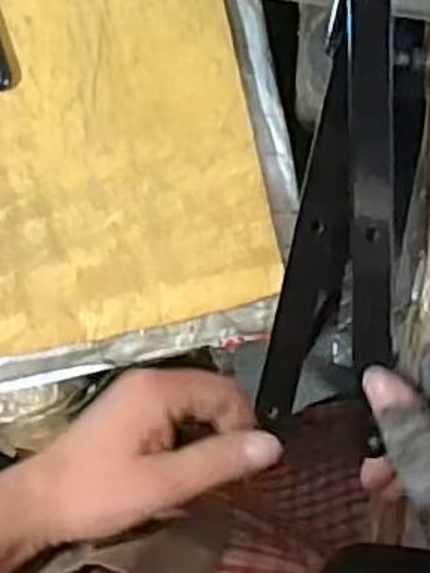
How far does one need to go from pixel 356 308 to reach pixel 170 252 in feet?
0.525

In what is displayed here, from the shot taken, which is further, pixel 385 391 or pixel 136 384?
pixel 136 384

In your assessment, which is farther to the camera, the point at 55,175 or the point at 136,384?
the point at 55,175

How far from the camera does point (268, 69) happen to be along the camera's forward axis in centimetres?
53.6

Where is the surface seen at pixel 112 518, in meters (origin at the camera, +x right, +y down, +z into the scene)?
(-0.048, 0.108, 0.410)

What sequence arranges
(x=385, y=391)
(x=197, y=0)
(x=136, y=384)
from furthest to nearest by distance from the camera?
(x=197, y=0), (x=136, y=384), (x=385, y=391)

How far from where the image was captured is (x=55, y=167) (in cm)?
52.7

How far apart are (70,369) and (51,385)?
2.8cm

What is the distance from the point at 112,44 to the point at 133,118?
4.9 centimetres

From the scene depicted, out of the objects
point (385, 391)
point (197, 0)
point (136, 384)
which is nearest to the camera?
point (385, 391)

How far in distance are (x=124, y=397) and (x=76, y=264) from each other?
0.396 feet

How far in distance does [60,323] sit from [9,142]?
116 mm

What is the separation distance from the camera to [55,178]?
1.727 ft

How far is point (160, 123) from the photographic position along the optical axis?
521 mm

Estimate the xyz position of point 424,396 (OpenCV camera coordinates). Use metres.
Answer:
(0.090, 0.047, 0.380)

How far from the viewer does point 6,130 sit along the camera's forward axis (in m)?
0.530

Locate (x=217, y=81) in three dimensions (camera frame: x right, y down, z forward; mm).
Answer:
(1, -124, 517)

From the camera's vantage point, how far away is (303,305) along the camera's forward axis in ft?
1.300

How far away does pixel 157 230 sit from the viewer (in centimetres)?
51.9

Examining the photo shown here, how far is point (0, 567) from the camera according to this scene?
406 millimetres

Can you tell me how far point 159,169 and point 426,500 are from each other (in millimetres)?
253

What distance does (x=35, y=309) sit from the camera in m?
0.528
